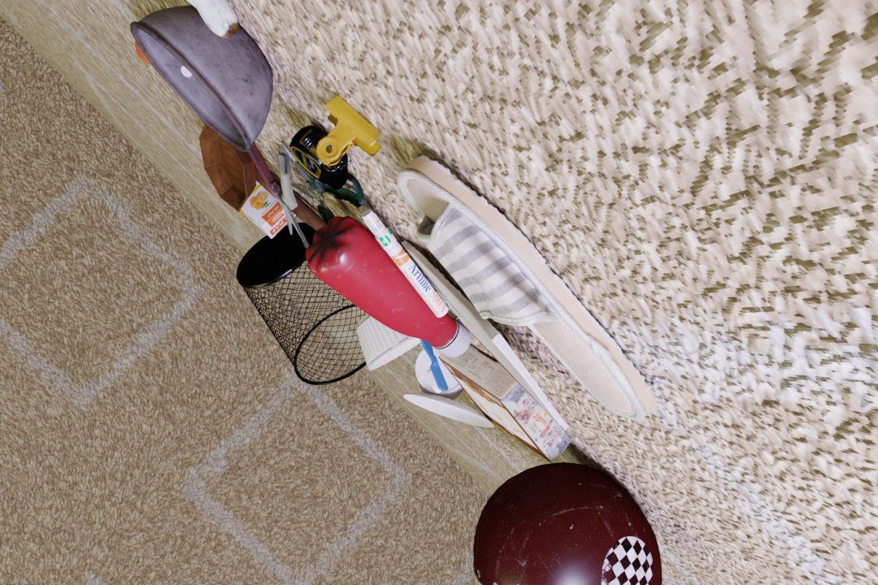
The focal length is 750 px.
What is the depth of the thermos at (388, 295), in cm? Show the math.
Opposite edges: (323, 227), (453, 357)
Real size across the line of sight: about 20.8 cm
Size in the image = sqrt((453 - 323)^2 + (357 - 227)^2) = 184 px
Depth = focal length * real size / size in the image = 750 * 20.8 / 184 = 84.8 cm
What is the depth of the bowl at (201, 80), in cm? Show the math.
Opposite edges: (131, 23), (249, 149)
Real size across the line of sight: about 15.7 cm
Size in the image = sqrt((249 - 131)^2 + (149 - 23)^2) = 173 px
Depth = focal length * real size / size in the image = 750 * 15.7 / 173 = 68.1 cm
